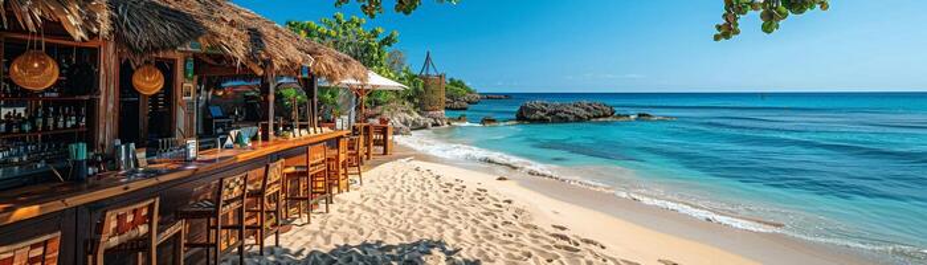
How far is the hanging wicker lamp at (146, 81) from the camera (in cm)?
467.6
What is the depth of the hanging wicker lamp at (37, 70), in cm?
363.1
